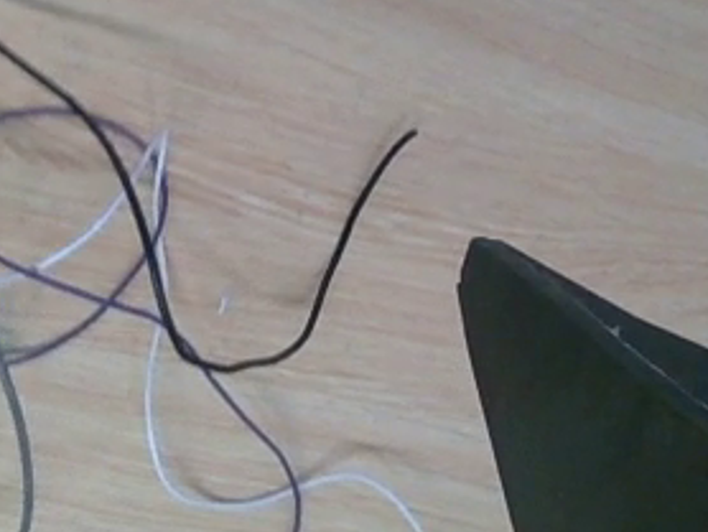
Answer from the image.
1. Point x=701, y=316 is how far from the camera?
43.0 centimeters.
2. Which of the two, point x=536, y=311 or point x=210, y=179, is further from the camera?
Point x=210, y=179.
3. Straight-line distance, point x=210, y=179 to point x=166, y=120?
2.5 centimeters.
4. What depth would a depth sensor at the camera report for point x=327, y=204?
35.8 centimeters.
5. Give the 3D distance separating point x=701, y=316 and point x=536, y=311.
32.7 centimeters.
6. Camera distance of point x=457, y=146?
37.8 centimeters.
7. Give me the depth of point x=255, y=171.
34.6 centimeters.
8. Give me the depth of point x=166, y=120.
33.1 centimeters.
